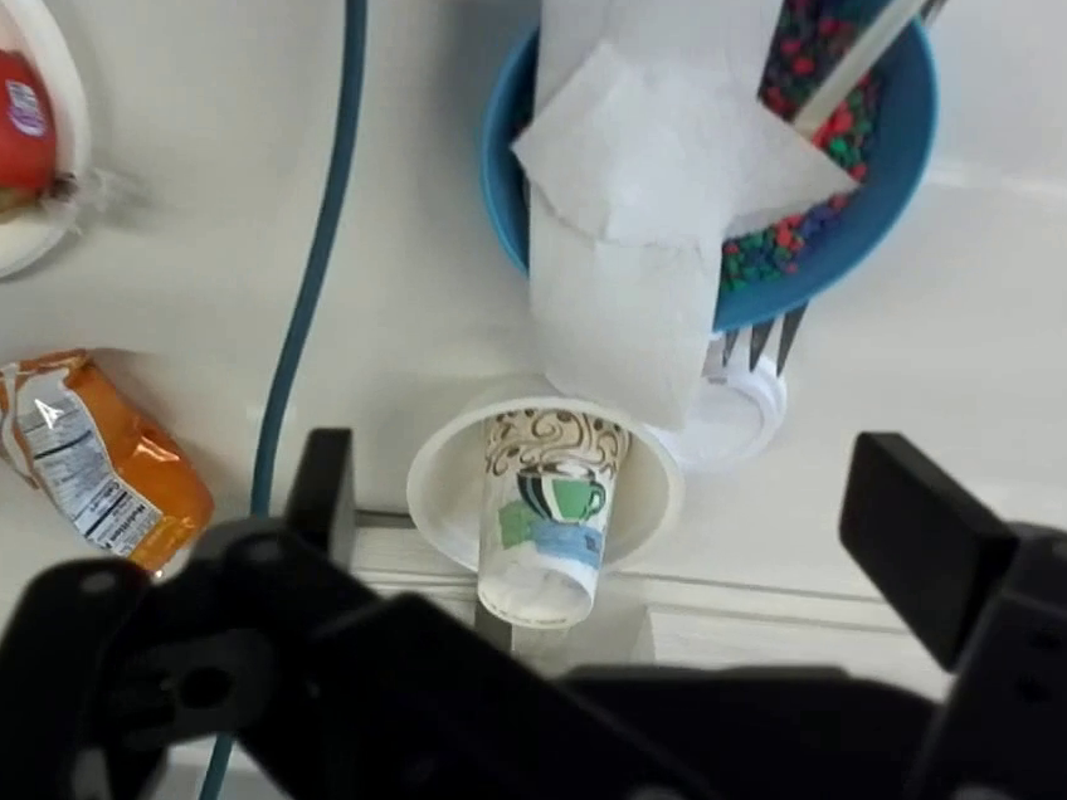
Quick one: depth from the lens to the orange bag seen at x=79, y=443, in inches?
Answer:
approximately 20.8 inches
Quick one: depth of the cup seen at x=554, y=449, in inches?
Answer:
approximately 20.1 inches
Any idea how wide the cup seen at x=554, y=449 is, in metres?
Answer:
approximately 0.068 metres
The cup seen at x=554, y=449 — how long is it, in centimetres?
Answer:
approximately 12.2 centimetres
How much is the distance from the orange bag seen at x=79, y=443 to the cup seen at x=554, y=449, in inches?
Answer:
approximately 10.6 inches
